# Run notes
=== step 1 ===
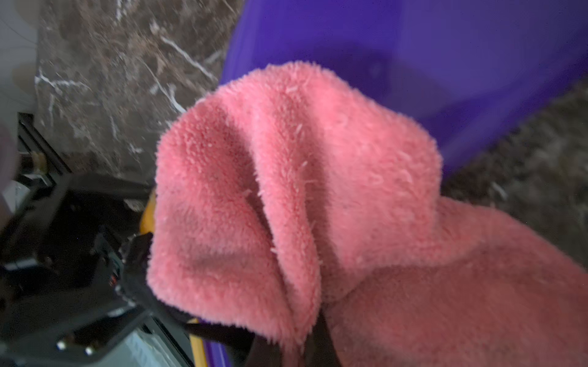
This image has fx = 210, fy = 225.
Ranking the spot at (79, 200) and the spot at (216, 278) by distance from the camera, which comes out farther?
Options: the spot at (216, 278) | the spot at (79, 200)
the spot at (79, 200)

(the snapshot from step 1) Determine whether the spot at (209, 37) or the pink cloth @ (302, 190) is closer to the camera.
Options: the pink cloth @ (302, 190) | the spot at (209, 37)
the pink cloth @ (302, 190)

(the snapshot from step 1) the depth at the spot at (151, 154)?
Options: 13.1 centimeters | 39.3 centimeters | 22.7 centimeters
22.7 centimeters

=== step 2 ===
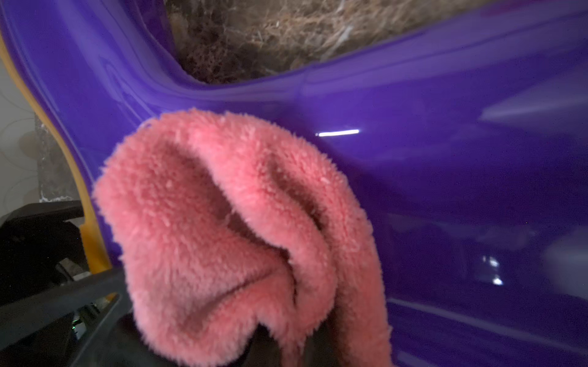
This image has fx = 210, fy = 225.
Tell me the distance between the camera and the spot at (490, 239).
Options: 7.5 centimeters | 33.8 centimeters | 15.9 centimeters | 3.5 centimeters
7.5 centimeters

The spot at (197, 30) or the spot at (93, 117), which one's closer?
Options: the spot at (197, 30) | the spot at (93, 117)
the spot at (93, 117)

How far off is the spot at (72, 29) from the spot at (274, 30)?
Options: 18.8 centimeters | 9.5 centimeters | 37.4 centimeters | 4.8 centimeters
9.5 centimeters

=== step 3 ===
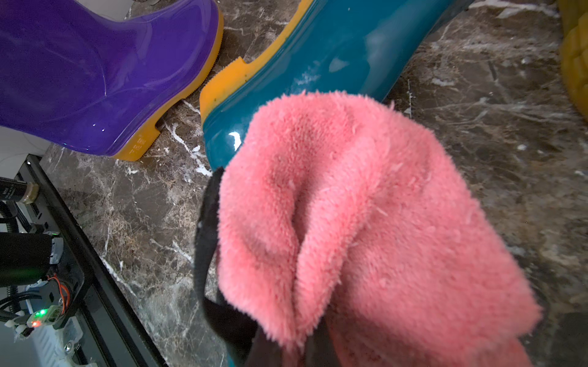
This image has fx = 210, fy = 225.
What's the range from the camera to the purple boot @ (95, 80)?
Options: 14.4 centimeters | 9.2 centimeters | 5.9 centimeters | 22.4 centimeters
22.4 centimeters

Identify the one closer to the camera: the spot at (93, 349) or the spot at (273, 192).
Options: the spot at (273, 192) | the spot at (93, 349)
the spot at (273, 192)

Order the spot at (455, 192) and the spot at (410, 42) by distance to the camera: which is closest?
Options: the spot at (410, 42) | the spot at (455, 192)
the spot at (455, 192)

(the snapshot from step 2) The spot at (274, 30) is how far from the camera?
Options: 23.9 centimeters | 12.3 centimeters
12.3 centimeters

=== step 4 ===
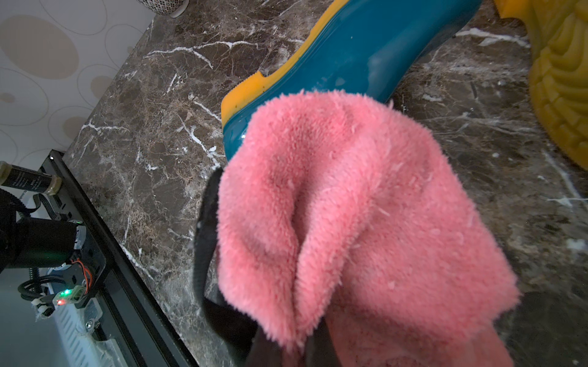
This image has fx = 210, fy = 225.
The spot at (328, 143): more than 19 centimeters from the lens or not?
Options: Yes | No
No

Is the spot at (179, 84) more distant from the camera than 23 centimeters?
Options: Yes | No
Yes

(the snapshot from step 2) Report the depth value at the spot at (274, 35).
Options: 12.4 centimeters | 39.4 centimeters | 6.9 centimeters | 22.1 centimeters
12.4 centimeters

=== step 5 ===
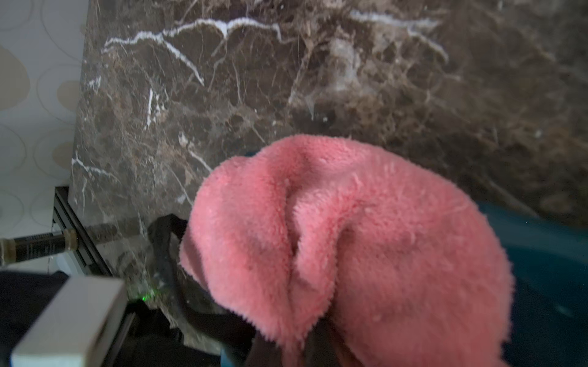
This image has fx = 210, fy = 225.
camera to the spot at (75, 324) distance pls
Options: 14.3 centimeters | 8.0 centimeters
8.0 centimeters

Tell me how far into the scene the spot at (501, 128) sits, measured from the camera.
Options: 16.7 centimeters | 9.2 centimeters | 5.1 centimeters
9.2 centimeters

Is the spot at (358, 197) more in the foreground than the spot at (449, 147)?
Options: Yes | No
Yes

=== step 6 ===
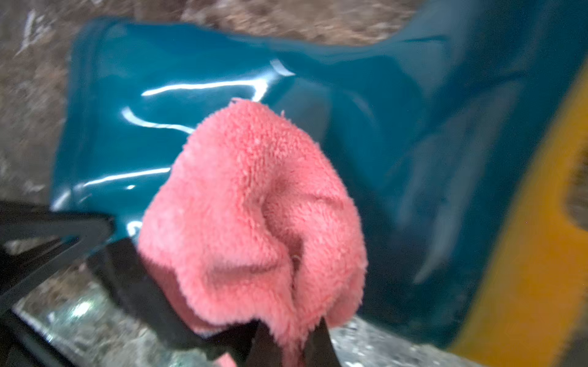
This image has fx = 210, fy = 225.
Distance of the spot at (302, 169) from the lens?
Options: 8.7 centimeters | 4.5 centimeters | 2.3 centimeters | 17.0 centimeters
8.7 centimeters

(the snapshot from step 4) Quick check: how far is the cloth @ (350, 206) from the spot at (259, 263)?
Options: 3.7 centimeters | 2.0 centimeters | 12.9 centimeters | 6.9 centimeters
3.7 centimeters

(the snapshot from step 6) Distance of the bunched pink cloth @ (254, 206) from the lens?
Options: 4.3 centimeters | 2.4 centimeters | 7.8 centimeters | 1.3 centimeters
7.8 centimeters

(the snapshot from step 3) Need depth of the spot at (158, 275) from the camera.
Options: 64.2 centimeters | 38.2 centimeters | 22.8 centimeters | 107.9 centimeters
22.8 centimeters

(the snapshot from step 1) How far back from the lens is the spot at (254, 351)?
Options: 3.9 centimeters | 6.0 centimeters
6.0 centimeters

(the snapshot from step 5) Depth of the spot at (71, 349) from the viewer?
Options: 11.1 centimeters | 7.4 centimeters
7.4 centimeters

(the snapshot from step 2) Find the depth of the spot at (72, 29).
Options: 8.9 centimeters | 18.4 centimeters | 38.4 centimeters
8.9 centimeters

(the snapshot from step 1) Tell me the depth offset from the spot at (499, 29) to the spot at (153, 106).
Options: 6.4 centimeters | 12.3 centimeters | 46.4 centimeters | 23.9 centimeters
12.3 centimeters

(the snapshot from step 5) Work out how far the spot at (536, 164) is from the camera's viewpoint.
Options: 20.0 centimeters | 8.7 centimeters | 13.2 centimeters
8.7 centimeters

